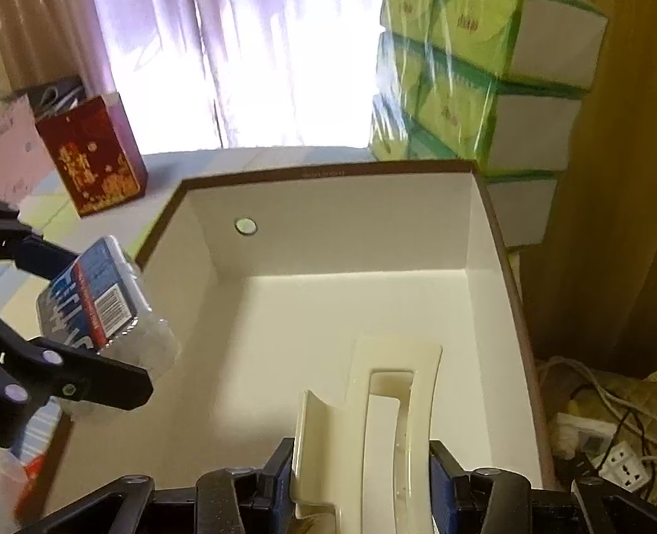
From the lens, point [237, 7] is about 1302 millimetres away.
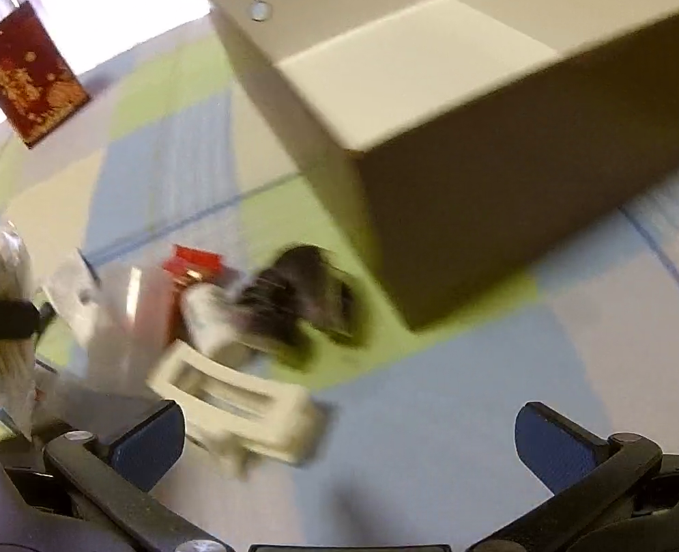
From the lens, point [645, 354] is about 214 millimetres away.
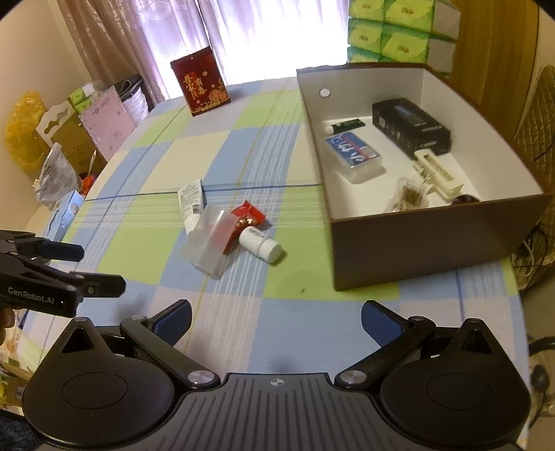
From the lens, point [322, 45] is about 1117 millimetres away.
